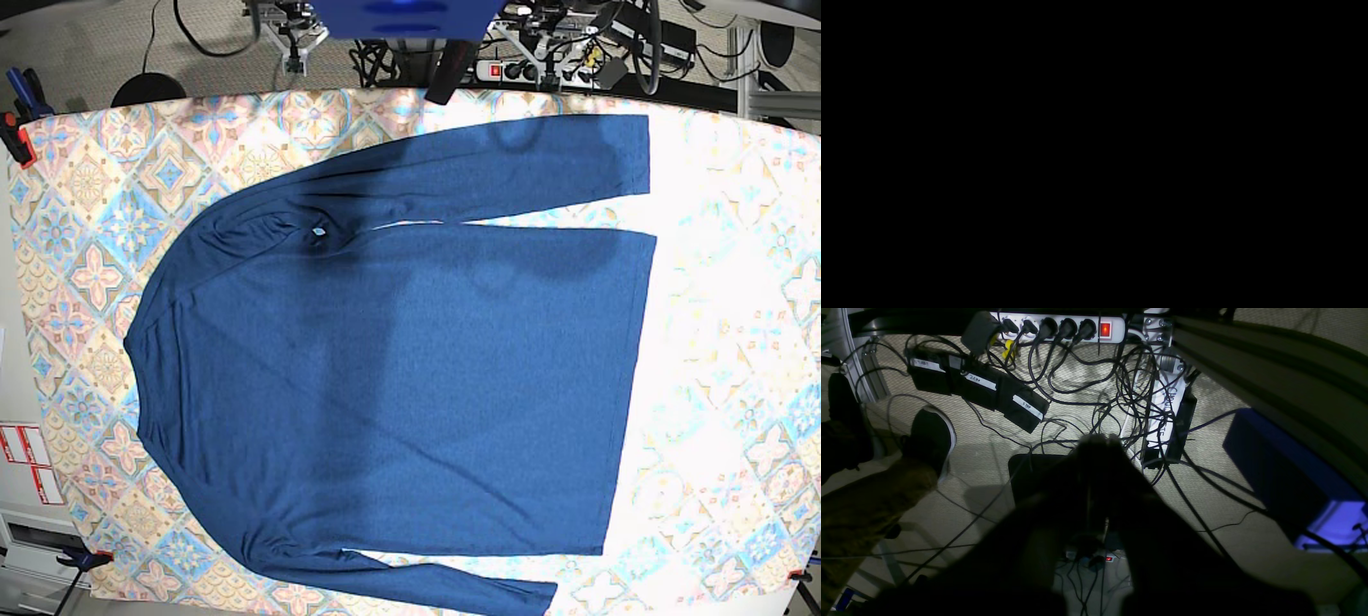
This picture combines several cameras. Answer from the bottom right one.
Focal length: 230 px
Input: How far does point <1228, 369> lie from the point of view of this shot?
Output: 25.6 cm
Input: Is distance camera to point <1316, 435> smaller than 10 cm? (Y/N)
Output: N
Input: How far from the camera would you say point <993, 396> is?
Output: 63.7 cm
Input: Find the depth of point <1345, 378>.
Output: 13.4 cm
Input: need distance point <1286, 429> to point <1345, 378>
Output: 4.6 cm
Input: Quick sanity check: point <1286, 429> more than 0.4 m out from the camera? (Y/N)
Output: N
